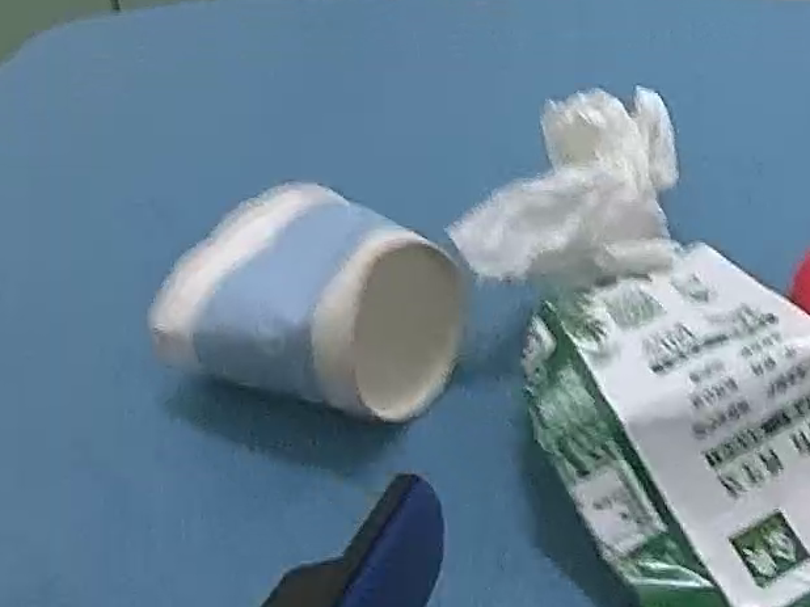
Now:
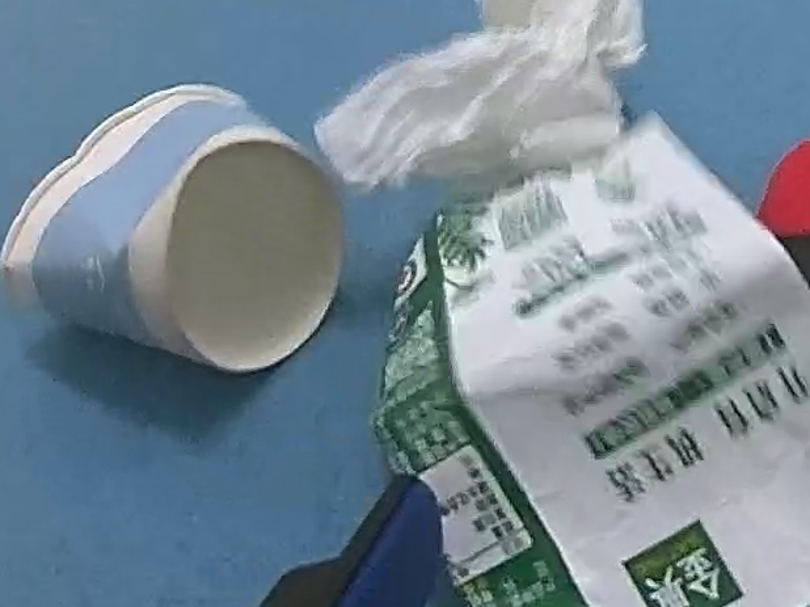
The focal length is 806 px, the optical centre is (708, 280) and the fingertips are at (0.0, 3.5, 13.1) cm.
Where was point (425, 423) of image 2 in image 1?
[590, 443]
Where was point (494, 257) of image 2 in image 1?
[614, 334]
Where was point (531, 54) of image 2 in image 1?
[612, 182]
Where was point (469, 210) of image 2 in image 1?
[576, 300]
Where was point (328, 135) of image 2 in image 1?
[462, 239]
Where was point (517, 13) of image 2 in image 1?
[584, 144]
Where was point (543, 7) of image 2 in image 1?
[606, 141]
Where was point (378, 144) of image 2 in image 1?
[502, 248]
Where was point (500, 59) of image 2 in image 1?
[590, 186]
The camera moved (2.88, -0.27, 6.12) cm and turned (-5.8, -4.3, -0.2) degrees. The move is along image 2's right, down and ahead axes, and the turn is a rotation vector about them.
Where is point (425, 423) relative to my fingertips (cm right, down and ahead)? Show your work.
Match in image 1: (590, 443)
Lens distortion: significant, but it mostly cancels in the depth
Corrected for the turn = (590, 443) rotated by (5.8, 4.3, 0.2) degrees = (652, 358)
Disparity in x = 652 − 425 = 227 px
Pixels from centre = 652 − 708 = -56 px
Depth = (focal length × move right − pixels from centre × move ahead) ÷ disparity = (806 × 2.88 − (-56) × 6.12) ÷ 227 = (2321.28 − (-342.72)) ÷ 227 = 2664 ÷ 227 = 11.7 cm
Right of the camera ≈ -4.4 cm
Down from the camera ≈ 2.2 cm
From the fingertips = (right, down, depth) − fingertips = (-4.4, 2.2, 11.7) − (0.0, 3.5, 13.1) = (-4.4, -1.3, -1.4) cm
Is that point where the fingertips would close? maybe
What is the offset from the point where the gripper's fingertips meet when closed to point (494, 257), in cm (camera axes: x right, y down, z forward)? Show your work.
Match in image 1: (614, 334)
Lens distortion: small
Corrected for the turn = (614, 334) rotated by (5.8, 4.3, 0.2) degrees = (675, 252)
Disparity in x = 675 − 494 = 181 px
Pixels from centre = 675 − 708 = -33 px
Depth = (focal length × move right − pixels from centre × move ahead) ÷ disparity = (806 × 2.88 − (-33) × 6.12) ÷ 181 = (2321.28 − (-201.96)) ÷ 181 = 2523.24 ÷ 181 = 13.9 cm
Right of the camera = (x − centre x) × depth ÷ focal length = (494 − 708) × 13.9 ÷ 806 = -3.7 cm
Down from the camera = (y − centre y) × depth ÷ focal length = (257 − 280) × 13.9 ÷ 806 = -0.4 cm
From the fingertips = (right, down, depth) − fingertips = (-3.7, -0.4, 13.9) − (0.0, 3.5, 13.1) = (-3.7, -3.9, 0.8) cm
Is that point where the fingertips would close? no
